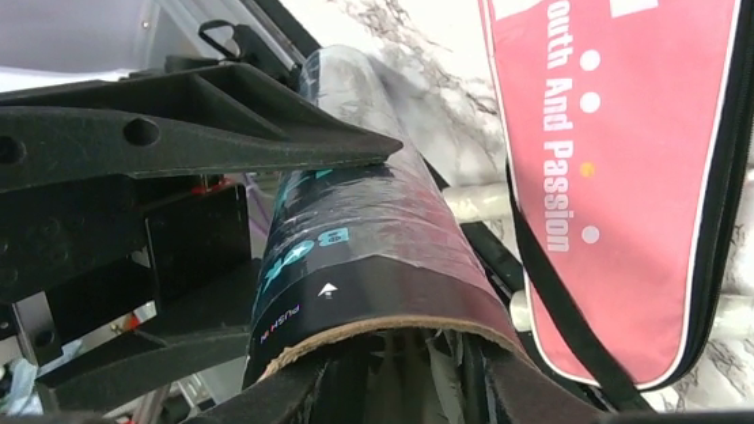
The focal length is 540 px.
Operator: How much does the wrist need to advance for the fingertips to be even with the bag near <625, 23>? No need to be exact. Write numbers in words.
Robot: two hundred nine millimetres
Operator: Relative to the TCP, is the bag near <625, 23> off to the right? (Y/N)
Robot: Y
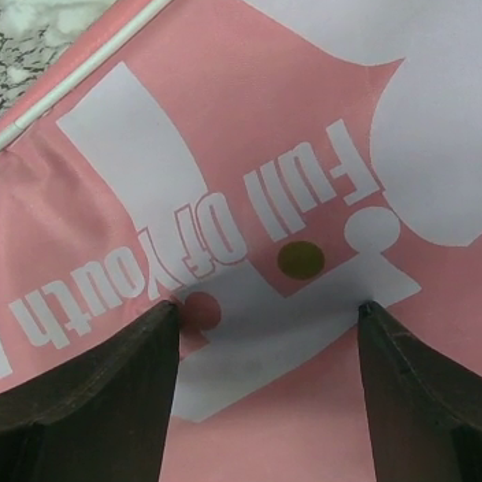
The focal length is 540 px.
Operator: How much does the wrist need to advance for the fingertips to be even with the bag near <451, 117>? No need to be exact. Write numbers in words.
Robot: twenty-five millimetres
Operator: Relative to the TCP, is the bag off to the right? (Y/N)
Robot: Y
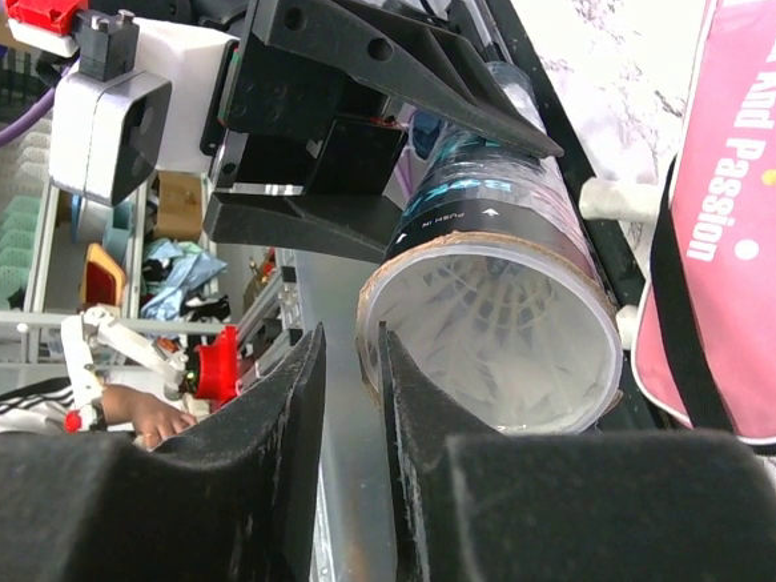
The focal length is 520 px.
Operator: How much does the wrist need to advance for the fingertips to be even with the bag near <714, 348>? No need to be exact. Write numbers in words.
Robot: sixty millimetres
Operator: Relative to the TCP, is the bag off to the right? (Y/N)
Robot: Y
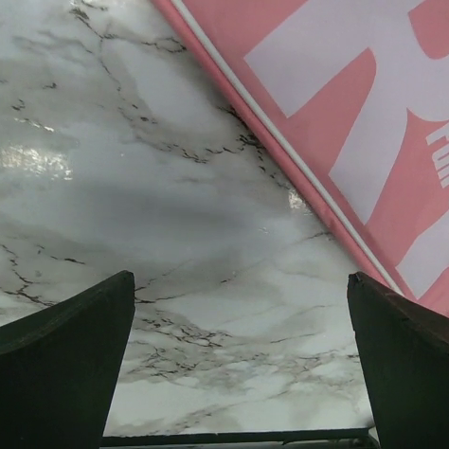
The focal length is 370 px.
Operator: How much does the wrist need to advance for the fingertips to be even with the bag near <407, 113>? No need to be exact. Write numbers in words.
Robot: fifty-six millimetres
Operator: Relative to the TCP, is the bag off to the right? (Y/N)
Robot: Y
